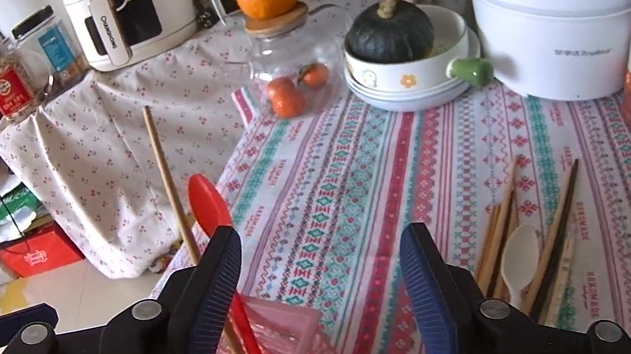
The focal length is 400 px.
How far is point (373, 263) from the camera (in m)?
0.317
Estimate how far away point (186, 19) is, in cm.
63.8
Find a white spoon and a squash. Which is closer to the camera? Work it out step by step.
White spoon: at (521, 257), depth ≈ 27.5 cm
Squash: at (390, 32), depth ≈ 42.4 cm
Comparison: 27.5 < 42.4
Answer: white spoon
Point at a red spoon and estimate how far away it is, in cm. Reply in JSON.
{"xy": [208, 206], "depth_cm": 20.9}
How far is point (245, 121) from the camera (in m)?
0.663
